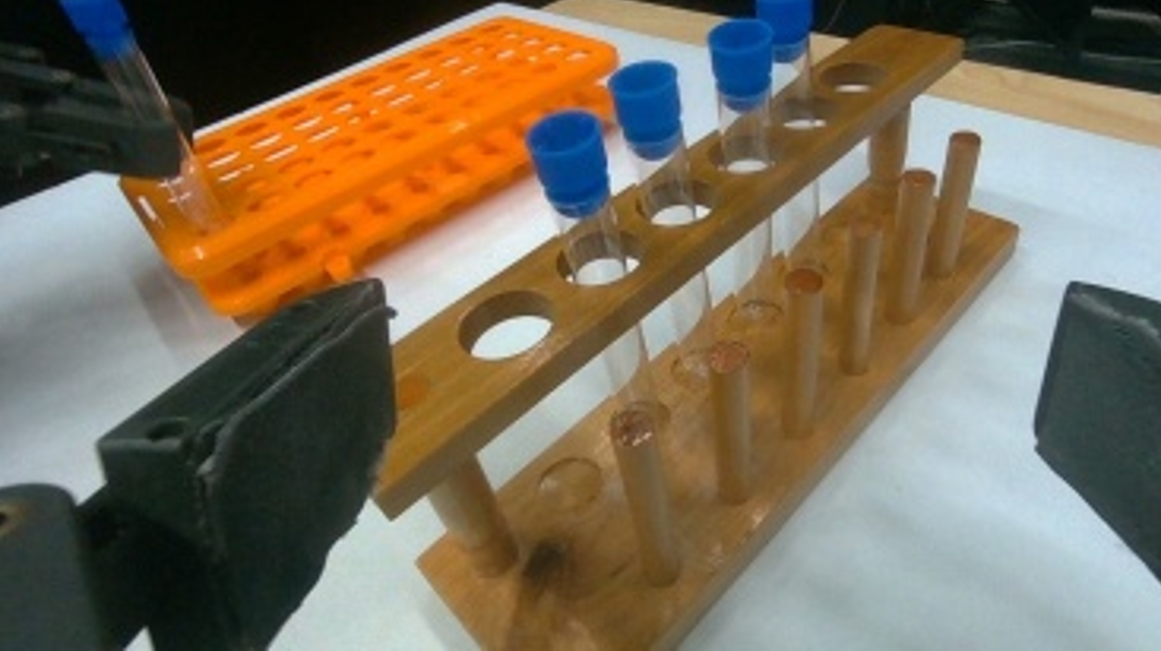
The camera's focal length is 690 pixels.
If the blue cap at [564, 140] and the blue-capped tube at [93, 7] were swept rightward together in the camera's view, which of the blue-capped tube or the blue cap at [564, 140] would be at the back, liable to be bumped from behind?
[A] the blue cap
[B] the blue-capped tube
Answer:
B
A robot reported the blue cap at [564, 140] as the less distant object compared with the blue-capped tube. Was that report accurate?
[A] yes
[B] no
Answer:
A
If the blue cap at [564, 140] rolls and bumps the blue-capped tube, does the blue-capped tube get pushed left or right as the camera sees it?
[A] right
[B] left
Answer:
B
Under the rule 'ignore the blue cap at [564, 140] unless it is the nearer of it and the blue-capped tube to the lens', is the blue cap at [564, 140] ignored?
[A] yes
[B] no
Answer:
B
